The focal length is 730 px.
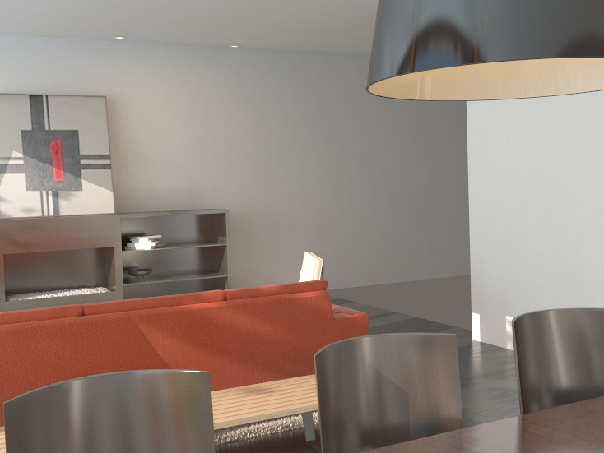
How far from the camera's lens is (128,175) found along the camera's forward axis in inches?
336

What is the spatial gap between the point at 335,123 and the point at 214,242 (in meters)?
2.42

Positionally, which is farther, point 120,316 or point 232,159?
point 232,159

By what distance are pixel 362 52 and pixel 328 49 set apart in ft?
1.70

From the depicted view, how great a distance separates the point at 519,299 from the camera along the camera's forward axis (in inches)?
234

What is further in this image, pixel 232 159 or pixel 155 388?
pixel 232 159

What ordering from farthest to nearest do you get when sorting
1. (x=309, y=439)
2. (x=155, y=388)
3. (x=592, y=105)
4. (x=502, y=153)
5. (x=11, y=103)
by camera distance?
1. (x=11, y=103)
2. (x=502, y=153)
3. (x=592, y=105)
4. (x=309, y=439)
5. (x=155, y=388)

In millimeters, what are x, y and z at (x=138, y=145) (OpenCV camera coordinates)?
(-1921, -959, 8579)

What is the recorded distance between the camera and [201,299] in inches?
156

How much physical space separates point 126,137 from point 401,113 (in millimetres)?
3919

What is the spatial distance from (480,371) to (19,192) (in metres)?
5.07

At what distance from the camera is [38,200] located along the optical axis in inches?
306

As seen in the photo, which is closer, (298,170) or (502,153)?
(502,153)

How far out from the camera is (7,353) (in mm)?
3475

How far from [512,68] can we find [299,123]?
796 cm

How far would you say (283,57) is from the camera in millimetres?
9388

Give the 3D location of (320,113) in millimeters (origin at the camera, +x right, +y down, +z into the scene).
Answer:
(246, -1499, 9662)

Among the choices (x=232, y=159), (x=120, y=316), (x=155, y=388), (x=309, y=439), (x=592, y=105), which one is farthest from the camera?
(x=232, y=159)

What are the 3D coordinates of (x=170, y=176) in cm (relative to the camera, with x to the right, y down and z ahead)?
(-158, -60, 877)

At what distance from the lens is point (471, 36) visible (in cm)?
114

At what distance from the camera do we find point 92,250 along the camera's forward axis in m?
7.73

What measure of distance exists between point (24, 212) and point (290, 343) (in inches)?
181

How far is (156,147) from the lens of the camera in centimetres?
868
